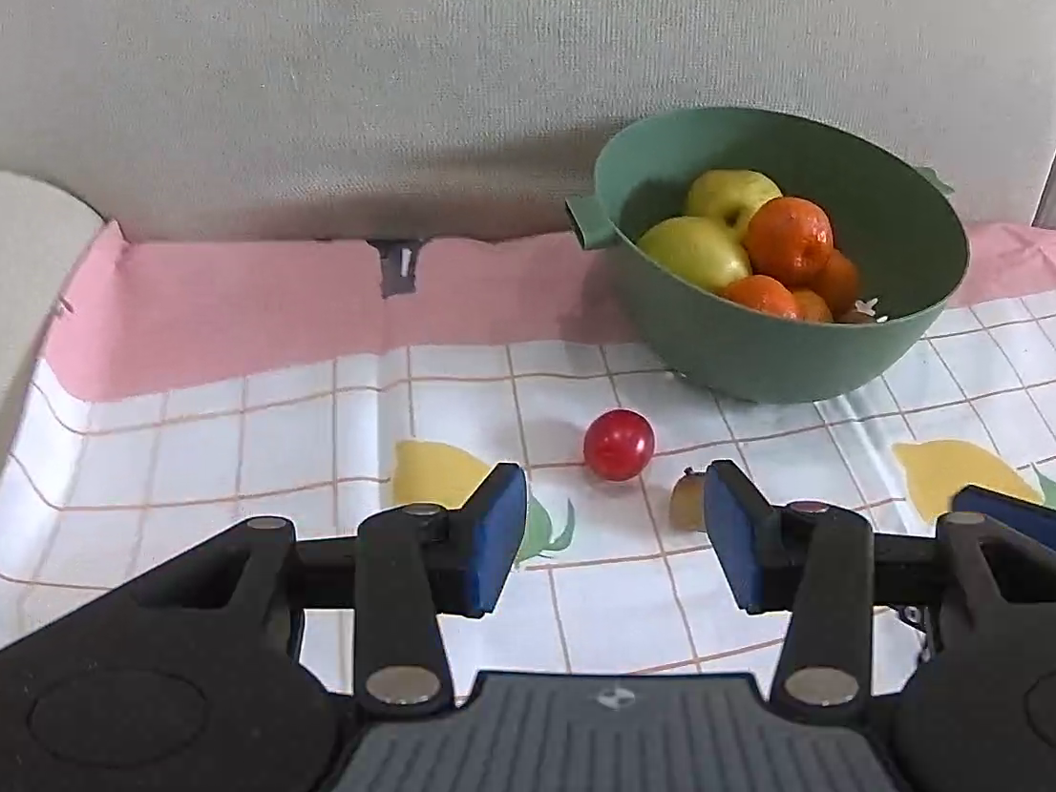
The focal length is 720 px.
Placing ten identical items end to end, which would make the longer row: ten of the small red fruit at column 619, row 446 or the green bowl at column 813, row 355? the green bowl
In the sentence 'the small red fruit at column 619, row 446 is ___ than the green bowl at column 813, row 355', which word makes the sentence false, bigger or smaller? bigger
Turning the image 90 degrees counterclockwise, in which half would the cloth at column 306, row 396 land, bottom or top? bottom
